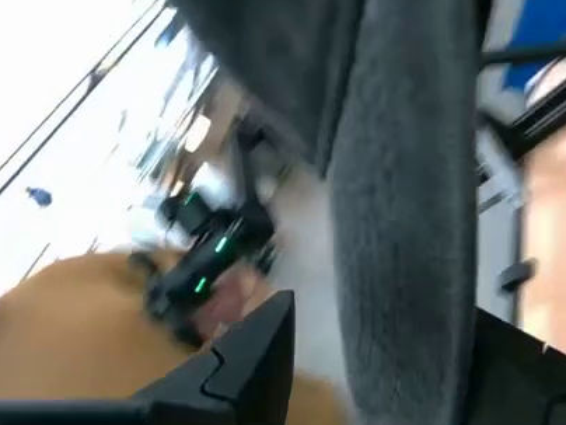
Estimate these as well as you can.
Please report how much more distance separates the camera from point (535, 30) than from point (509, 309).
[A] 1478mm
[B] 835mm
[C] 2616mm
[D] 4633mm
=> [A] 1478mm
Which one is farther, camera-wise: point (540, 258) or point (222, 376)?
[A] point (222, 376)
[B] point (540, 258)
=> [B] point (540, 258)
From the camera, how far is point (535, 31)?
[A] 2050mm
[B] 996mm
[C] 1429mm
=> [A] 2050mm
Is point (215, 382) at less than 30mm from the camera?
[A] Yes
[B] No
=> [B] No
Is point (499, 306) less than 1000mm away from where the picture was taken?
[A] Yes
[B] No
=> [A] Yes
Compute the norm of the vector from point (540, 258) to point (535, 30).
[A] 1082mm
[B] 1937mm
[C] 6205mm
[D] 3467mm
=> [B] 1937mm
